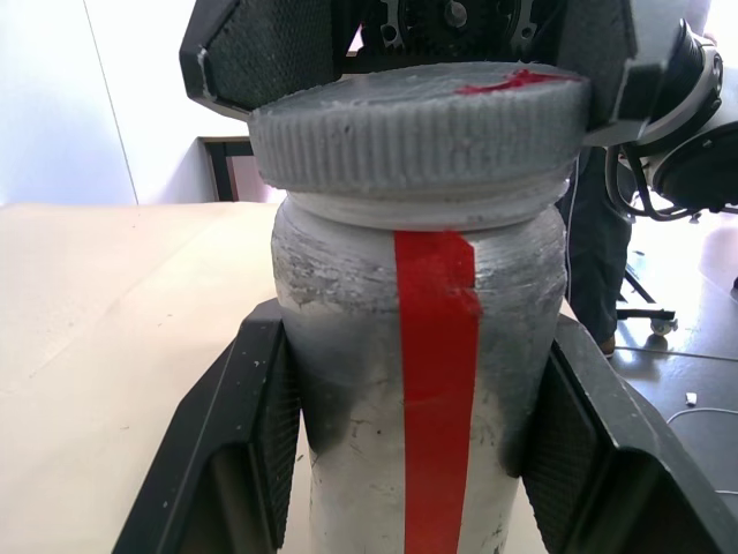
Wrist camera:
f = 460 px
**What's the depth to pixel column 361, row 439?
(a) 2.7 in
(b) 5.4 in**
a

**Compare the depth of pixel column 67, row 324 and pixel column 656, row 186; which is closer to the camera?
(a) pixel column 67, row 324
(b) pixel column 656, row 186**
b

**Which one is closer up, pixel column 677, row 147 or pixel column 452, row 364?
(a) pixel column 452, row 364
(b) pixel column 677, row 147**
a

